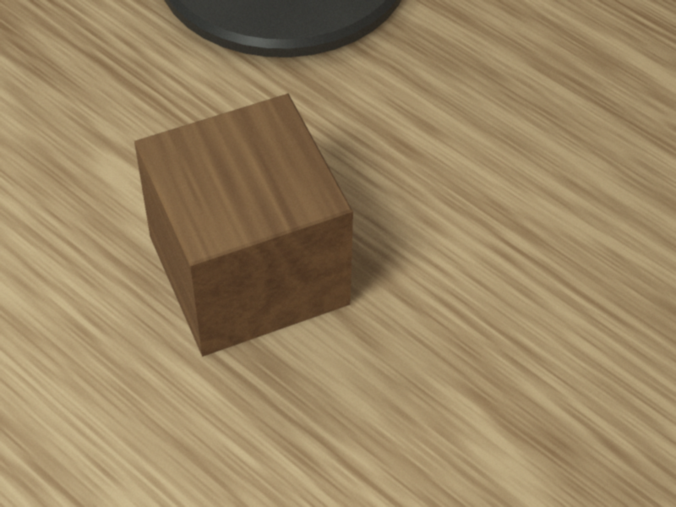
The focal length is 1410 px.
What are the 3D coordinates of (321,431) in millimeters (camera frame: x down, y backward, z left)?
(46, -367, 4)

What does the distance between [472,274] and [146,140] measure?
0.325 feet

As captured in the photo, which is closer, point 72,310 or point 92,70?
point 72,310

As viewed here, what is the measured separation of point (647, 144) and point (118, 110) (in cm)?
16.1

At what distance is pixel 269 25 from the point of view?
17.41 inches

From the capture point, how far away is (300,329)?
0.39 metres

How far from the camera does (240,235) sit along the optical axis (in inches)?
13.78

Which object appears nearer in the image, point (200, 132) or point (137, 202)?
point (200, 132)

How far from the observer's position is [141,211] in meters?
0.41

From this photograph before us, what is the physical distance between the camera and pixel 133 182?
1.362ft

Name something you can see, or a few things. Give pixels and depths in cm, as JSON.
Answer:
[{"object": "cube", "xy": [247, 222], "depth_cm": 35.2}]

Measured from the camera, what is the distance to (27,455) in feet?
1.19

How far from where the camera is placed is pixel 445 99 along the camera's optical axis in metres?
0.44

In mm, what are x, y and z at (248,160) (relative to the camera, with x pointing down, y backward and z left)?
(-24, -364, 23)

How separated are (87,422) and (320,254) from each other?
0.247ft

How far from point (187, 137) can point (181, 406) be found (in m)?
0.07

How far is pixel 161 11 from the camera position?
1.498 ft

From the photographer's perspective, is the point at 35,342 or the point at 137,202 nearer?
the point at 35,342
